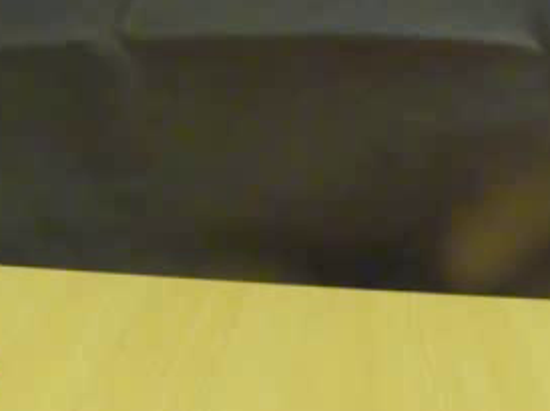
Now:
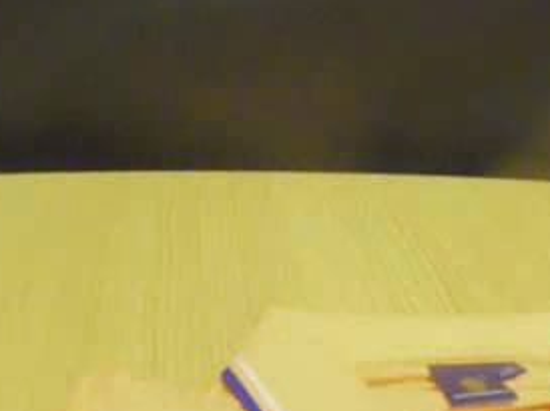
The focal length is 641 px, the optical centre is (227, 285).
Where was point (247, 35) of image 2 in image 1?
[491, 158]
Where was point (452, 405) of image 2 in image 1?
out of view
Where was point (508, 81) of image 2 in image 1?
out of view
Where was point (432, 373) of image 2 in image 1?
out of view
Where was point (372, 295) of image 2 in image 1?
out of view
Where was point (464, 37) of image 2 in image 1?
out of view
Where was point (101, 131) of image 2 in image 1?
[344, 241]
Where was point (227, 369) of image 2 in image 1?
out of view
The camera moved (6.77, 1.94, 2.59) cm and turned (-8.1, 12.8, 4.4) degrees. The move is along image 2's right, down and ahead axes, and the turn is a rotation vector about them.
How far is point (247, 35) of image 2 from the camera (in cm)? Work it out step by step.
Same point in image 1: (491, 158)
Lens distortion: too large to triangulate
Depth: about 41.2 cm
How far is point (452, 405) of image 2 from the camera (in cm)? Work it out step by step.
Same point in image 1: out of view, so can't triangulate
Depth: about 23.2 cm
